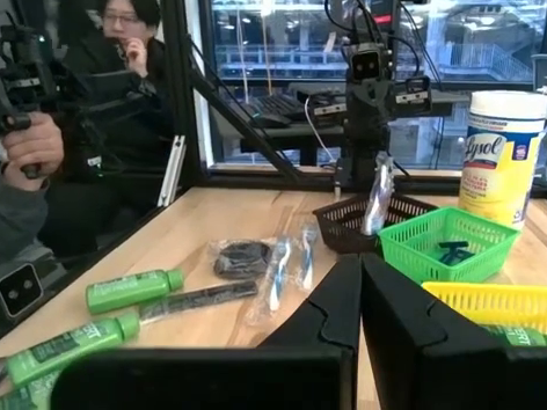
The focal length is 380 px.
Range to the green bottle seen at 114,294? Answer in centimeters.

39.8 cm

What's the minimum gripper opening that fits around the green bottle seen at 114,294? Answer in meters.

0.032 m

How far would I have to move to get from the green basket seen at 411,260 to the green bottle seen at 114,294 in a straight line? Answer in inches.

12.9 in

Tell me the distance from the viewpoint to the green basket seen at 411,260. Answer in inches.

17.0 in

